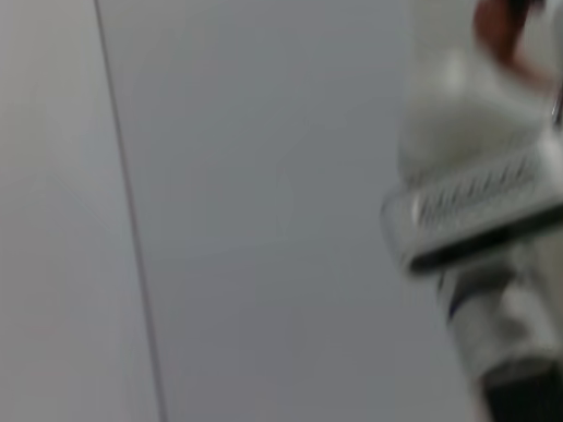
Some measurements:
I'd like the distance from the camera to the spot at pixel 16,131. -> Approximately 65.6 cm.
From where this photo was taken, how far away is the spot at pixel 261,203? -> The spot at pixel 261,203 sits about 83.7 cm away.
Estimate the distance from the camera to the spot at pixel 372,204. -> 81.5 cm.
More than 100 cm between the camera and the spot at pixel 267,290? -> No.
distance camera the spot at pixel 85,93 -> About 80.7 cm from the camera.
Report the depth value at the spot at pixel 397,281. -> Close to 81.3 cm.
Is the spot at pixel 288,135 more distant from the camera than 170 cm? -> No.
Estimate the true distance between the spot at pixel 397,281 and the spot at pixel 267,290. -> The distance is about 16.1 cm.
